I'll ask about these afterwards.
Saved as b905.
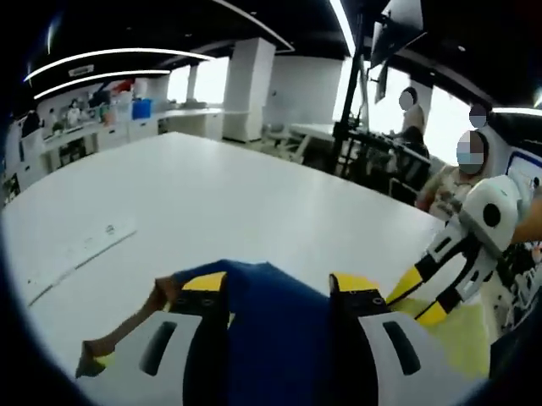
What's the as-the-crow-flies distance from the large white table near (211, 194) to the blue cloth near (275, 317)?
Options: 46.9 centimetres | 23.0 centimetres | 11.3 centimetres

23.0 centimetres

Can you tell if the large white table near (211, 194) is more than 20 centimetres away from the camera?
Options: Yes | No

Yes

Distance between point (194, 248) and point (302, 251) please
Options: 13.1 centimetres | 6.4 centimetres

13.1 centimetres

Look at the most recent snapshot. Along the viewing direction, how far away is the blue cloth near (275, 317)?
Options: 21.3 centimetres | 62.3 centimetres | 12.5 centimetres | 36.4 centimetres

12.5 centimetres

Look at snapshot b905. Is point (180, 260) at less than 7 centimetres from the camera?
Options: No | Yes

No

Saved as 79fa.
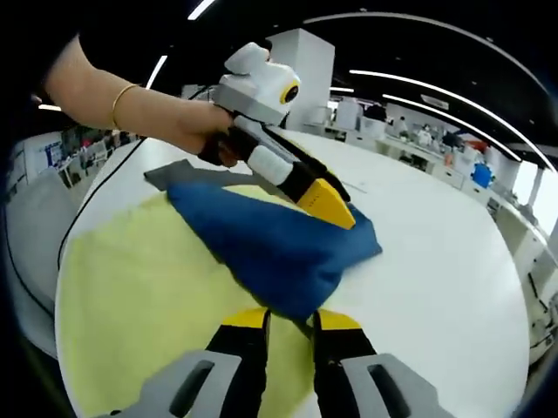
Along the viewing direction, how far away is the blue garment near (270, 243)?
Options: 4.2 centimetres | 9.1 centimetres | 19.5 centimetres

19.5 centimetres

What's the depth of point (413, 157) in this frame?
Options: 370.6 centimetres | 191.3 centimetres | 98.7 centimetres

370.6 centimetres

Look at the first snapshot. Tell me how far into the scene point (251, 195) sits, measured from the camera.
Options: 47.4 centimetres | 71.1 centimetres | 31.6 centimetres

31.6 centimetres

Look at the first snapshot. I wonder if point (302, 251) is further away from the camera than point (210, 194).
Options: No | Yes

No

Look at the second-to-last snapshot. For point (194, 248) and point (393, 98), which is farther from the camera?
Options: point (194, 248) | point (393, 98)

point (393, 98)

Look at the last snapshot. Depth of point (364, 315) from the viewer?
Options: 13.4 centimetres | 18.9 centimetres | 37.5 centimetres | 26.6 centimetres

13.4 centimetres

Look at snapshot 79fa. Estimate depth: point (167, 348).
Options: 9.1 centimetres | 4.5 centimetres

9.1 centimetres

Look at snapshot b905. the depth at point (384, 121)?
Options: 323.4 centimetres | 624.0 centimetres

323.4 centimetres

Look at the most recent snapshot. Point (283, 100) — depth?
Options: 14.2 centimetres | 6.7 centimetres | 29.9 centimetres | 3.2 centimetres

14.2 centimetres

